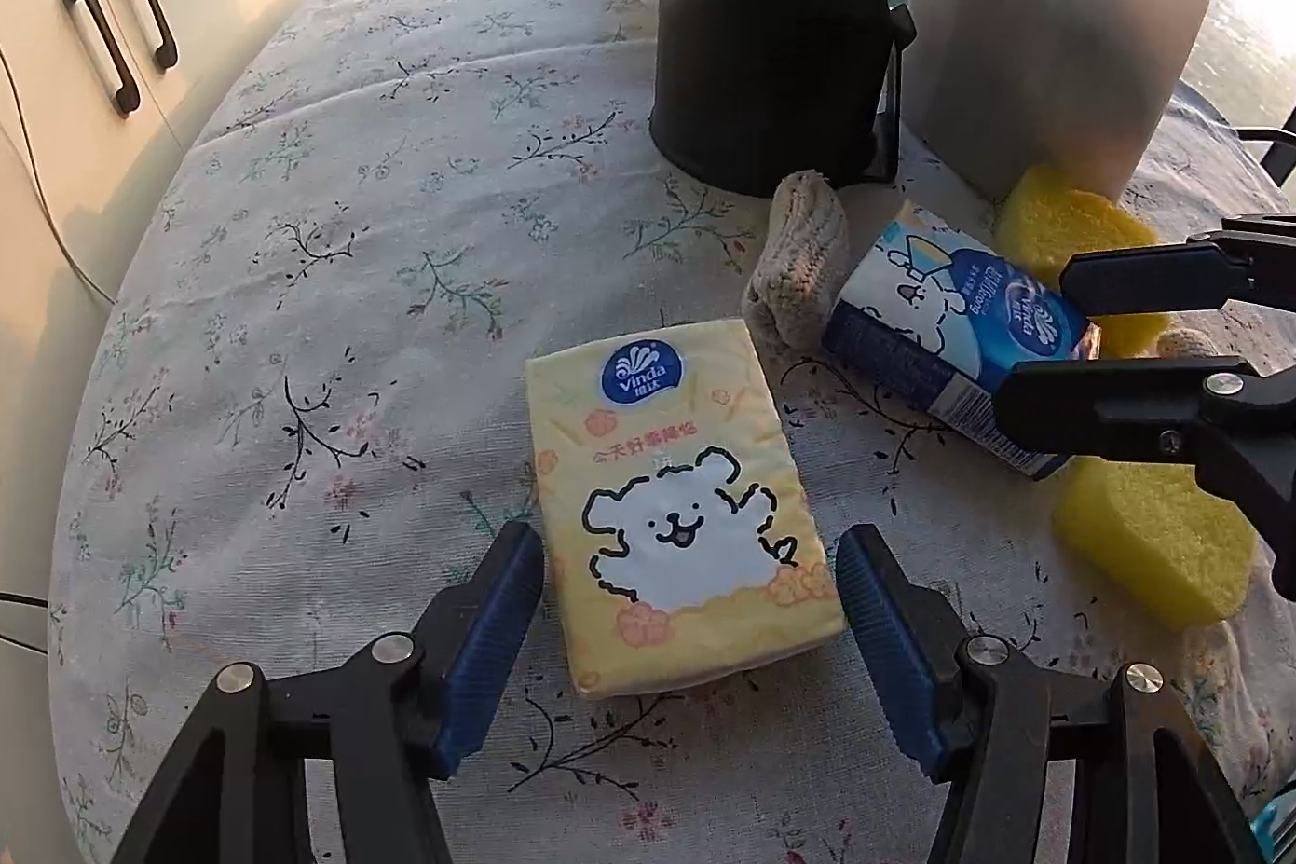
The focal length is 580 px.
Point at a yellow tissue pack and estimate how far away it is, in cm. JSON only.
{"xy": [683, 543], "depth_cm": 10.6}
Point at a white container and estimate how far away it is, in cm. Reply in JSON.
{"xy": [1051, 48], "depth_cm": 13.9}
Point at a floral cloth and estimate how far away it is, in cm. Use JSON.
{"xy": [429, 190], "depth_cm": 19.2}
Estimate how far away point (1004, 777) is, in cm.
4.9
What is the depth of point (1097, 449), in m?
0.09
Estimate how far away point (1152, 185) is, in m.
0.22
